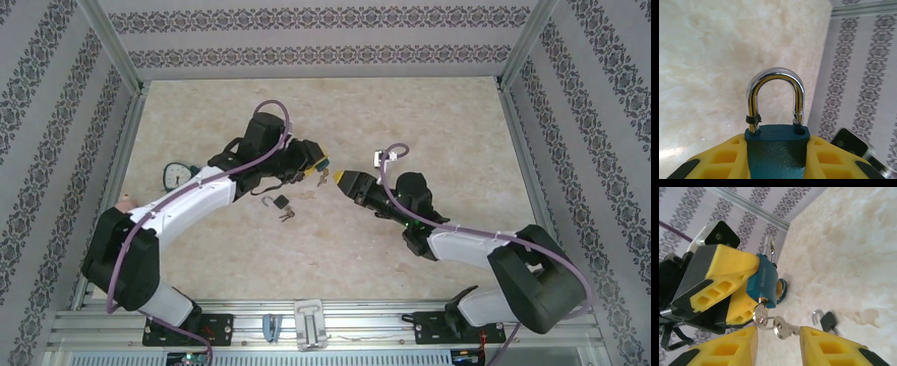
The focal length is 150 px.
So is the teal padlock seen at 765,280 left of the fingers, or right of them? -> left
I want to know how far the teal padlock seen at 765,280 is from the camera. Roughly is fine. -> approximately 0.12 meters
How far do you have to raise or lower the gripper, in its own frame, to point straight at the teal padlock seen at 765,280? Roughly is fine. -> up by 0.02 meters
